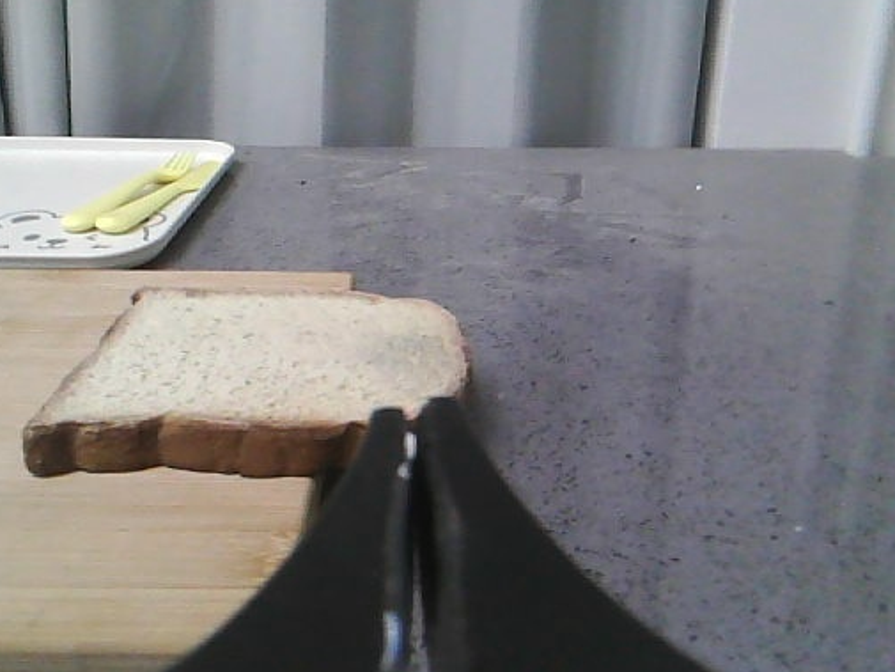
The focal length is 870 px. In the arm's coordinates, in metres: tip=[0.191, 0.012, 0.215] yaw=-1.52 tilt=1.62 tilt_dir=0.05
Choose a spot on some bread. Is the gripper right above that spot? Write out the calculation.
Bread: at (249, 383)
Spot straight below the gripper: below the picture
Gap right in the picture ≈ -0.059 m
Gap up in the picture ≈ 0.164 m
Picture right, in the arm's axes = (cos(yaw), sin(yaw)) = (cos(-1.52), sin(-1.52)) = (0.051, -0.999)
Picture up, in the arm's axes = (-sin(yaw), cos(yaw)) = (0.999, 0.051)
Move = gap right × picture right + gap up × picture up = -0.059 × (0.051, -0.999) + 0.164 × (0.999, 0.051) = (0.161, 0.067) m
Goal = tip + move = (0.191, 0.012) + (0.161, 0.067) = (0.352, 0.079) m
Distance to move = √(0.161² + 0.067²) = 0.174 m
Lined up (within 0.02 m)? 0.174 ≥ 0.02, so no
